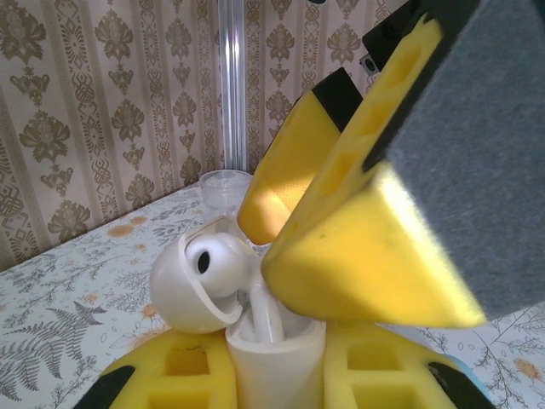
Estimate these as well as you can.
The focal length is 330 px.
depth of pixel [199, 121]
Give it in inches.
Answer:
29.2 in
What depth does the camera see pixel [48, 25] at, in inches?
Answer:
17.5 in
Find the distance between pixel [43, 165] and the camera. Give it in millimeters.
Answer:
476 mm
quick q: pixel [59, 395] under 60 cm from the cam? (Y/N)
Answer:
Y
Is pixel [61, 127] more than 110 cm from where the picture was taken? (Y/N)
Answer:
N
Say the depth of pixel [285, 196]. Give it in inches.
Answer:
5.2 in
